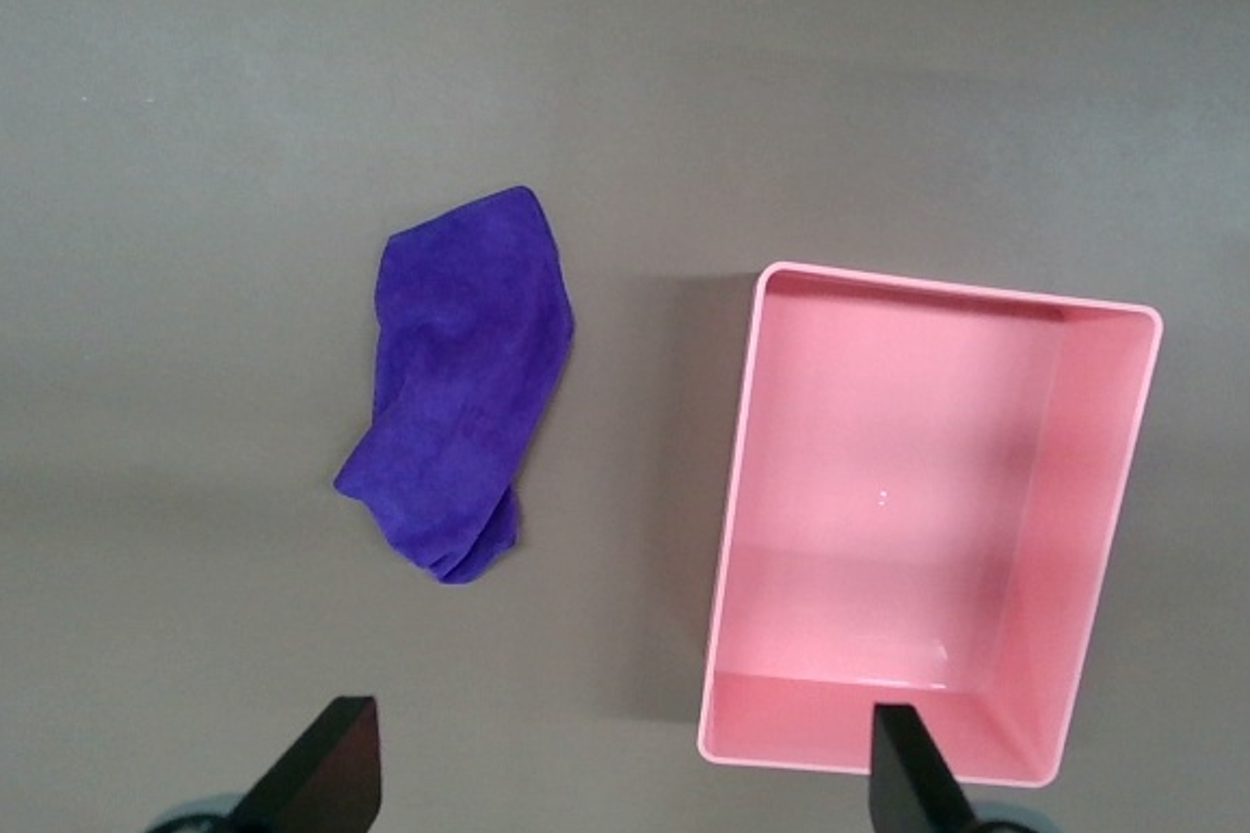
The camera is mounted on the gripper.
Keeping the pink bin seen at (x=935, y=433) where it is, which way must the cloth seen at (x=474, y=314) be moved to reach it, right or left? Right
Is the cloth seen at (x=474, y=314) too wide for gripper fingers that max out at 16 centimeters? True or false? False
